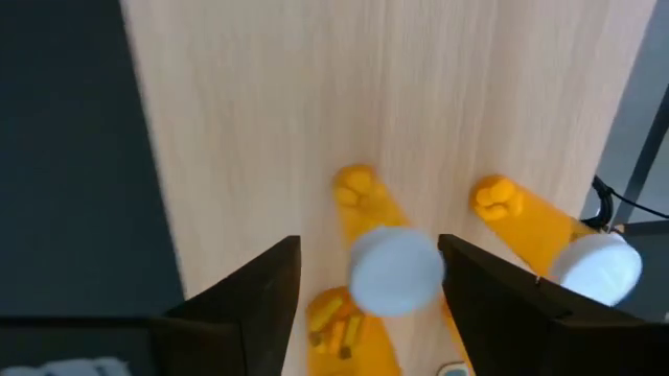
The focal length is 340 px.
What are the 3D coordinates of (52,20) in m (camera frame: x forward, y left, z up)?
(0.143, 0.121, 0.072)

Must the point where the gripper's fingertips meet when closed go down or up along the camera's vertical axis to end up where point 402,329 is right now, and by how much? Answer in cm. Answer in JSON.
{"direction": "down", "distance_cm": 5.9}

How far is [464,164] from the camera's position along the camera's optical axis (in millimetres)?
148

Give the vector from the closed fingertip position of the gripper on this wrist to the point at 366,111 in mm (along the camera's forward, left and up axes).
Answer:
(23, -1, 49)

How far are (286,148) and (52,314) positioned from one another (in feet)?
0.63

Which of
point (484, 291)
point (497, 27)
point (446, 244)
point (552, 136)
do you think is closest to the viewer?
point (484, 291)

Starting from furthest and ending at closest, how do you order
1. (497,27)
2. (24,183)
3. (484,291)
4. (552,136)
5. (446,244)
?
(24,183), (552,136), (497,27), (446,244), (484,291)

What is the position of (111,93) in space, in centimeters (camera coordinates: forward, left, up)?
(15.8, 10.6, 4.5)

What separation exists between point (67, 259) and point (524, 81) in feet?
0.82

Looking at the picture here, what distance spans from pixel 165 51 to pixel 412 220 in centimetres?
12.0

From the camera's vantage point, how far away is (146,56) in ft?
0.38

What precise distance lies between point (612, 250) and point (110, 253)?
23.2 cm

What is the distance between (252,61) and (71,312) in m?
0.20

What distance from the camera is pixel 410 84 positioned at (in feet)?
0.43

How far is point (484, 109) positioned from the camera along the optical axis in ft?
0.45

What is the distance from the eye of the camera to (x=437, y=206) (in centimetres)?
15.5

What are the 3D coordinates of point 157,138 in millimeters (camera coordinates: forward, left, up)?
(128, 68, 19)

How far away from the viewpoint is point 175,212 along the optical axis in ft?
0.46

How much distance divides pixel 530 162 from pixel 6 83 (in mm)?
238

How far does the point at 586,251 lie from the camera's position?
3.97 inches

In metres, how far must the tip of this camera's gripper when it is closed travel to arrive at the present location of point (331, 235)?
0.05

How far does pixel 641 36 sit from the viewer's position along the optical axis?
0.13 m

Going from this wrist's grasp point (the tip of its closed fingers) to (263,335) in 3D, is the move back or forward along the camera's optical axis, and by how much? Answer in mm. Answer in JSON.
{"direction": "back", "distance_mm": 40}

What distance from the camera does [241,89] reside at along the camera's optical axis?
0.12 meters

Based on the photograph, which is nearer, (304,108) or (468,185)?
(304,108)

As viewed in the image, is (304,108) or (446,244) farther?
(304,108)

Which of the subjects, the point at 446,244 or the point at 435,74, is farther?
the point at 435,74
